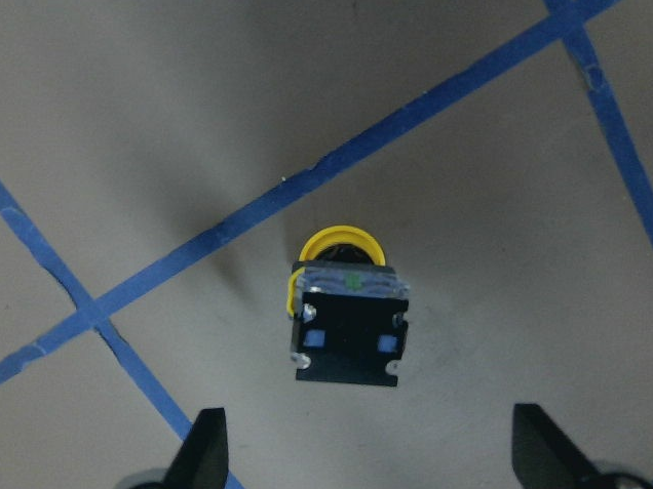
When you look at this photo, can you tell me which of the two, the spot at pixel (481, 381) or the spot at pixel (77, 88), is positioned farther away from the camera that took it? For the spot at pixel (481, 381) versus the spot at pixel (77, 88), the deeper object is the spot at pixel (481, 381).
At what distance from the camera does the spot at pixel (517, 279) appear (cm)? Relative to the camera, the spot at pixel (517, 279) sits at a depth of 22.0 cm.
So how far away from us is the spot at pixel (82, 412) in this picture (cm)? The camera is separated from the spot at pixel (82, 412) by 23.3 cm.
Now find how far the spot at pixel (481, 381) is from the spot at pixel (77, 88). Report lengths in cm. The distance from the spot at pixel (77, 88) to the spot at pixel (481, 381) is 22.5 cm.
Distance of the spot at pixel (358, 333) from the lens (cm)? The range from the camera to the spot at pixel (358, 333) is 14.6 cm.
I want to know how far the spot at pixel (229, 342) is from the camera. Report lengths in cm. From the lens, the spot at pixel (229, 342) is about 22.5 cm away.
Checking: how far is the spot at pixel (267, 439) from my camera right now (cm)? Along the camera's viewing axis, the spot at pixel (267, 439) is 23.9 cm out.
